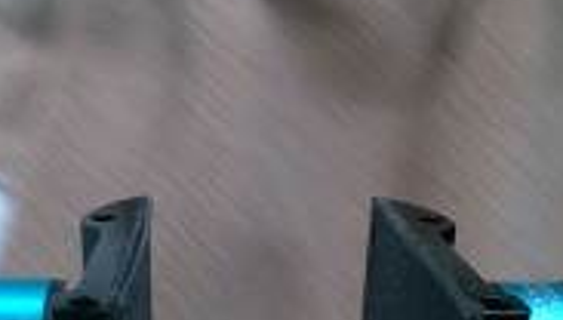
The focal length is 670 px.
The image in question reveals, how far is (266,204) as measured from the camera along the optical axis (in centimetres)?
21.1

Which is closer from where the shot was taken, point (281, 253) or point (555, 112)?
point (281, 253)

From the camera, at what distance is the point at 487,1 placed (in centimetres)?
29.2

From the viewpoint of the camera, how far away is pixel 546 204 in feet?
0.734

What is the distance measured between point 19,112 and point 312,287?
0.118m

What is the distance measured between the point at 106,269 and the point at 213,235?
12.1cm

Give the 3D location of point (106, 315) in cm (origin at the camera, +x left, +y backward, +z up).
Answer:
(2.0, -7.2, -1.7)

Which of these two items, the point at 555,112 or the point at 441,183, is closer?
the point at 441,183

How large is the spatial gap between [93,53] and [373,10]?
113 millimetres

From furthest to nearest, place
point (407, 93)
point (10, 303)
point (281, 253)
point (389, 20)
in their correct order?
point (389, 20) > point (407, 93) > point (281, 253) > point (10, 303)

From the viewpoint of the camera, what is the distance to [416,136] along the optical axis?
0.780ft

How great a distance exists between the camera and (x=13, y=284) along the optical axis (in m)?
0.081

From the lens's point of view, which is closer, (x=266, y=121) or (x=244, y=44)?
(x=266, y=121)

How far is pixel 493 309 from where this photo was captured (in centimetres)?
7.6

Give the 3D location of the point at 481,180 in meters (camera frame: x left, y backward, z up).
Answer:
(-0.064, -0.227, -0.007)

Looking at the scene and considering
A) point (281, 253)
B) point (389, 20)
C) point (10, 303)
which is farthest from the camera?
point (389, 20)

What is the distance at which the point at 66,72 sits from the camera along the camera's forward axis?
241mm

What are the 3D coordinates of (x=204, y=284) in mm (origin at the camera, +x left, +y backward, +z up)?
(22, -190, -36)

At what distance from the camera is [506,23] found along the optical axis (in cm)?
28.4

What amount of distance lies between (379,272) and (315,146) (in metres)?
0.121

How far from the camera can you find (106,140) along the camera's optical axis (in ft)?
0.728

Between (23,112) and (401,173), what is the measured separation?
0.428 ft

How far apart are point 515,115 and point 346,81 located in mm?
60
